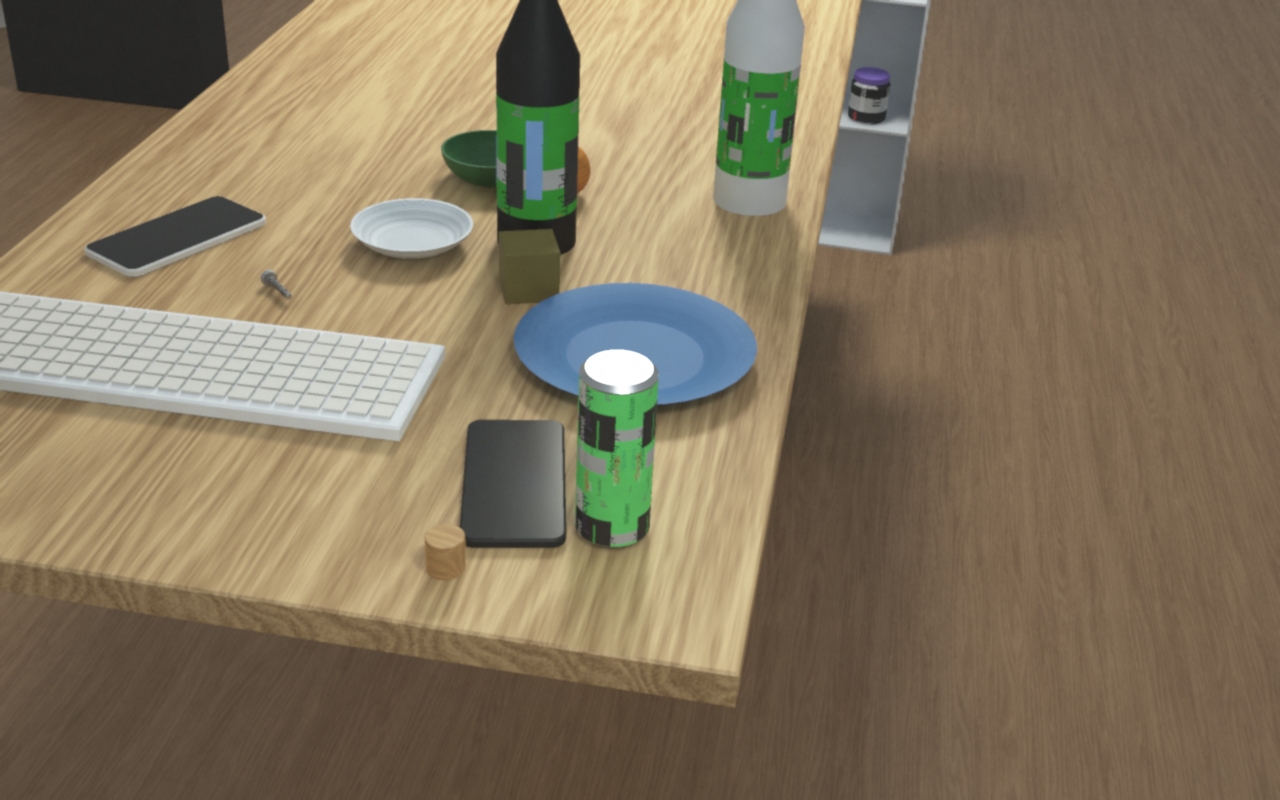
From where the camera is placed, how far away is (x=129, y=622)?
81.32 inches

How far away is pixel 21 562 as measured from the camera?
1005mm

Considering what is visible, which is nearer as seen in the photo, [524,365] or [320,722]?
[524,365]

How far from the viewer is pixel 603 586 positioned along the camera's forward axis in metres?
1.010

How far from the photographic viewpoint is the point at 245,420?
1.155 metres

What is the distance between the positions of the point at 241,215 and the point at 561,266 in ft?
1.045

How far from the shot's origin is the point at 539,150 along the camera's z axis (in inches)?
53.48

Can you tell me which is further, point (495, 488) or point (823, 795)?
point (823, 795)

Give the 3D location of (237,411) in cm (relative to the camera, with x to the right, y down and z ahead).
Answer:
(-31.0, 0.9, 115.2)

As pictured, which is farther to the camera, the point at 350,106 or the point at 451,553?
the point at 350,106

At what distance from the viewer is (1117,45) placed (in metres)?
4.380

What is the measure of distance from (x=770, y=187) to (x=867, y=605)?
0.859m

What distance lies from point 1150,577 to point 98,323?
161.6cm

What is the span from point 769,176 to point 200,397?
24.42 inches

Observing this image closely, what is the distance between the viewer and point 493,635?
3.162 ft

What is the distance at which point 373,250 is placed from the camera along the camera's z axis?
4.642 feet

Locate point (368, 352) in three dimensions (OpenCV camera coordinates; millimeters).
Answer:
(-222, -39, 1223)

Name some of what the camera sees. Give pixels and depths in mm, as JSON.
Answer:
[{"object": "bolt", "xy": [272, 280], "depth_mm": 1335}, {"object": "can", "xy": [615, 448], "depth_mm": 995}]
